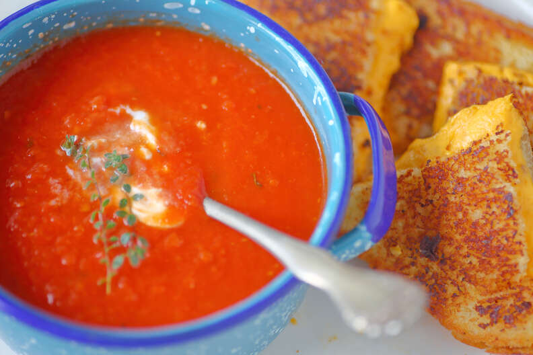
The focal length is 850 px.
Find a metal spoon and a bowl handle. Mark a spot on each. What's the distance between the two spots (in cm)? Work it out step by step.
Metal spoon: pixel (336, 278), depth ≈ 27.2 cm
Bowl handle: pixel (379, 185), depth ≈ 31.2 cm
Gap across the image ≈ 3.5 cm
Depth gap = 31.2 - 27.2 = 4.0 cm
Total distance = √(gap across the image² + depth gap²) = √(3.5² + 4.0²) = 5.3 cm
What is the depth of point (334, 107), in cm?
33.0
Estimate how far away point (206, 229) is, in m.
0.32
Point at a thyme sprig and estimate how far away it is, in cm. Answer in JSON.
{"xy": [99, 214], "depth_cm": 31.8}
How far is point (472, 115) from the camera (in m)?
0.38
